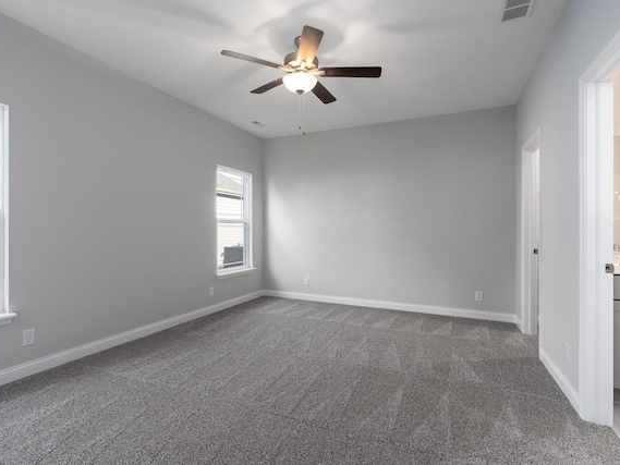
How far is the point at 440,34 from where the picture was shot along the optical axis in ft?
8.44

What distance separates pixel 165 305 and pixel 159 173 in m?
1.55

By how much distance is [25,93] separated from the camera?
2416mm

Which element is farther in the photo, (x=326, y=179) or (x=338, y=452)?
(x=326, y=179)

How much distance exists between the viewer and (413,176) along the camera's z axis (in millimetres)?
4540

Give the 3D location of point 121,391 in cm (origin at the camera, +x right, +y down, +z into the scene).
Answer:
(-139, 117, 226)

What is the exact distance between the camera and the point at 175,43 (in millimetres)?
2644

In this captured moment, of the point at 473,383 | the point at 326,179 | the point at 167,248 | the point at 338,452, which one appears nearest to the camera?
the point at 338,452

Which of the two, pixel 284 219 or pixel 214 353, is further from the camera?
pixel 284 219

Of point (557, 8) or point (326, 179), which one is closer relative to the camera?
point (557, 8)

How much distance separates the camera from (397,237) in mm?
4627

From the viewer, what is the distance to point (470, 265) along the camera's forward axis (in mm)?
4259

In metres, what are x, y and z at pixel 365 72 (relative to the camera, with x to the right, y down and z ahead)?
(0.42, -1.21, 2.38)

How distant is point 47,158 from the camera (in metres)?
2.55

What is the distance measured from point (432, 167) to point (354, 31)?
2460 millimetres

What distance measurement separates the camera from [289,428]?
6.12 feet

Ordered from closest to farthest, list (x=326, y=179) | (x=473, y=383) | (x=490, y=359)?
(x=473, y=383) < (x=490, y=359) < (x=326, y=179)

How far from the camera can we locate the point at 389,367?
274cm

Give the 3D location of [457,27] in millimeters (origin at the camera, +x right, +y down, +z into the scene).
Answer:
(1151, -1607, 2492)

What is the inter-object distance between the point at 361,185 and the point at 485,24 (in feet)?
8.54

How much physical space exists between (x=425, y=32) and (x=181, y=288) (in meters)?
3.68

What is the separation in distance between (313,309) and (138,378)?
2594 mm

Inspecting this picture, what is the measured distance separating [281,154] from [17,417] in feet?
14.7
